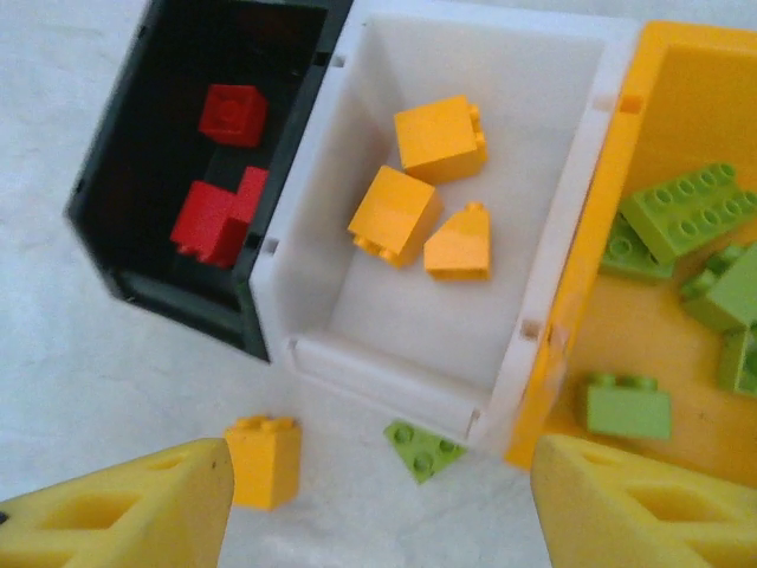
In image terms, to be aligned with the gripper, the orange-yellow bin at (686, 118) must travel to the left.
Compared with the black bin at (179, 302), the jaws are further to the right in the image.
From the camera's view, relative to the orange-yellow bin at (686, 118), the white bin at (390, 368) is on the left.
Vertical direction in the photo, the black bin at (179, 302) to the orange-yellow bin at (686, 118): up.
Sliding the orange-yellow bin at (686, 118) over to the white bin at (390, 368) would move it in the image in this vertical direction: down.
